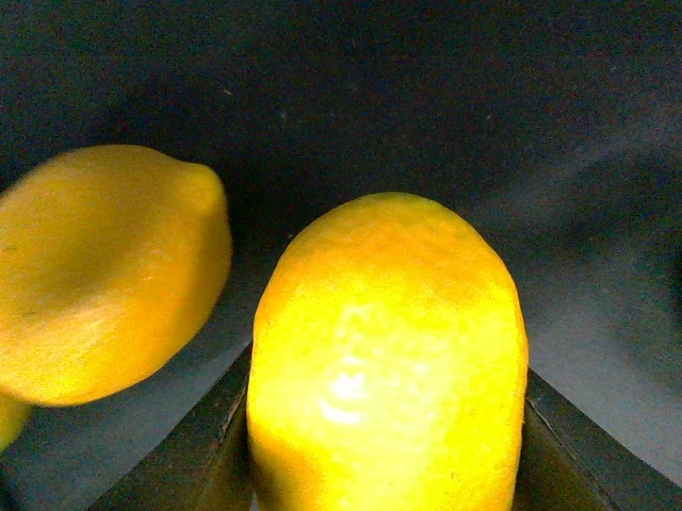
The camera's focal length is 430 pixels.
The camera is separated from the spot at pixel <559, 356> by 14.5 cm.
Looking at the spot at pixel <64, 485> and the spot at pixel <533, 214>, the camera sits closer to the spot at pixel <533, 214>.
Of the spot at pixel <534, 182> and the spot at pixel <327, 468>, the more remote from the camera is the spot at pixel <534, 182>.
